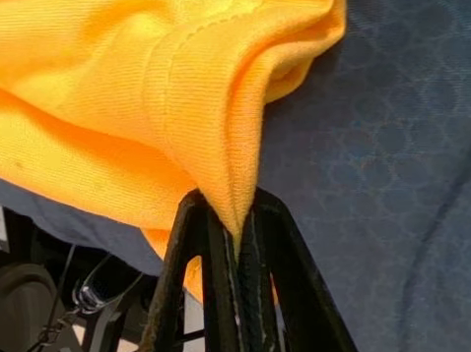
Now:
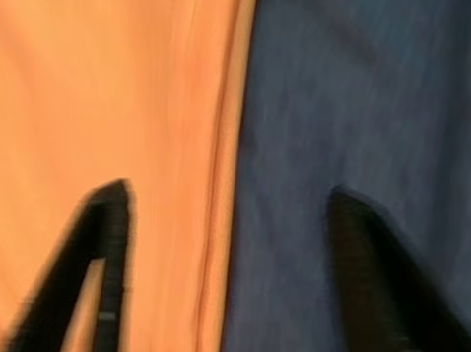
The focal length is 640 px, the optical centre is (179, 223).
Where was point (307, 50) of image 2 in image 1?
out of view
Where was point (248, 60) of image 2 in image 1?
out of view
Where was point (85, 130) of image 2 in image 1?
out of view
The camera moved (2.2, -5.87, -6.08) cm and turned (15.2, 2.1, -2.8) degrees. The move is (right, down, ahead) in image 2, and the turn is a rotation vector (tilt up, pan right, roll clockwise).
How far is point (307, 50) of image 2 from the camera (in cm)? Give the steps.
In image 1: out of view, so can't triangulate
Estimated depth ≈ 15.4 cm
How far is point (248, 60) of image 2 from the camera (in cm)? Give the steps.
In image 1: out of view, so can't triangulate
Estimated depth ≈ 15.8 cm
